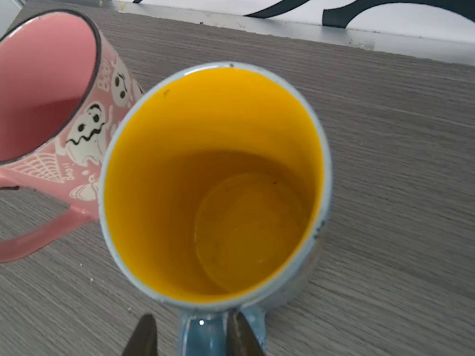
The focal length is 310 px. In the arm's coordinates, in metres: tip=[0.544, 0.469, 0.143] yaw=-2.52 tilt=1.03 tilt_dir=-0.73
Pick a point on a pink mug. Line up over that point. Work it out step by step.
Pink mug: at (35, 91)
Going straight down, the gripper lands at: (193, 326)
Error right in the picture ≈ -0.108 m
Error up in the picture ≈ 0.125 m
Picture right, in the arm's axes = (cos(yaw), sin(yaw)) = (cos(-2.52), sin(-2.52)) = (-0.813, -0.582)
Picture up, in the arm's axes = (-sin(yaw), cos(yaw)) = (0.582, -0.813)
Move = error right · picture right + error up · picture up = -0.108 · (-0.813, -0.582) + 0.125 · (0.582, -0.813) = (0.161, -0.039) m
Target = tip + move = (0.544, 0.469) + (0.161, -0.039) = (0.705, 0.430) m
Distance to move = √(0.161² + (-0.039)²) = 0.166 m
Already lined up (within 0.02 m)? 0.166 ≥ 0.02, so no
